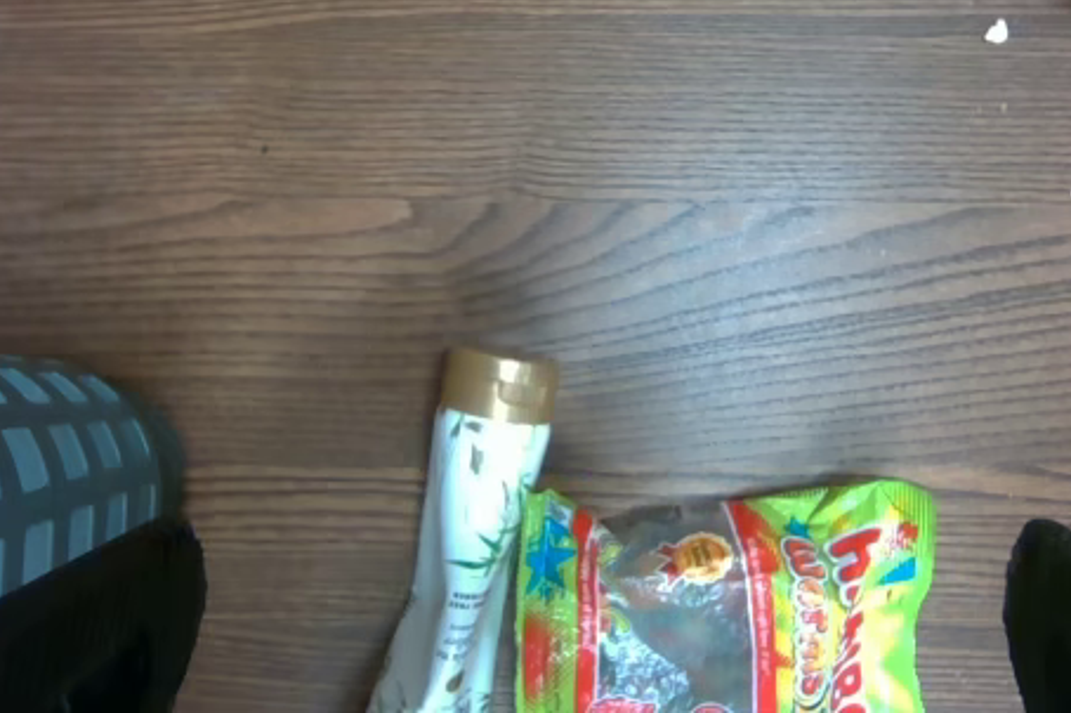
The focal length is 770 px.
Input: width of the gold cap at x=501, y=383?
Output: 2.7 centimetres wide.
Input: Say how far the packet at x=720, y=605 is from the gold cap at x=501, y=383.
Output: Best guess: 12.5 centimetres.
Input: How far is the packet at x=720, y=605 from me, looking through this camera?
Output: 30.5 centimetres.
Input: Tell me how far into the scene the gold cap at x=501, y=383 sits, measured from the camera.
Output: 30.3 centimetres.
